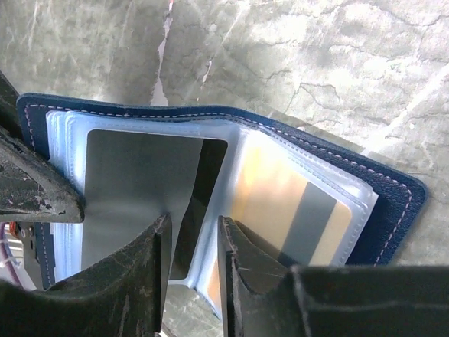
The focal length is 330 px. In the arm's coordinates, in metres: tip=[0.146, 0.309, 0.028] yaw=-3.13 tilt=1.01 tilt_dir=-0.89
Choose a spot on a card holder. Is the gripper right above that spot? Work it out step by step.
Card holder: pixel (400, 191)
Spot straight below the gripper: (200, 222)
Offset right in the image: about 0.077 m
Offset up in the image: about 0.022 m
Image right, in the arm's axes = (cos(yaw), sin(yaw)) = (cos(-3.13), sin(-3.13)) = (-1.000, -0.012)
Image up, in the arm's axes = (-sin(yaw), cos(yaw)) = (0.012, -1.000)
Move = offset right * image right + offset up * image up = 0.077 * (-1.000, -0.012) + 0.022 * (0.012, -1.000) = (-0.077, -0.023) m
New position = tip + move = (0.146, 0.309) + (-0.077, -0.023) = (0.069, 0.286) m
Distance to move = sqrt((-0.077)^2 + (-0.023)^2) = 0.080 m
Lined up (within 0.02 m)? 0.080 >= 0.02, so no
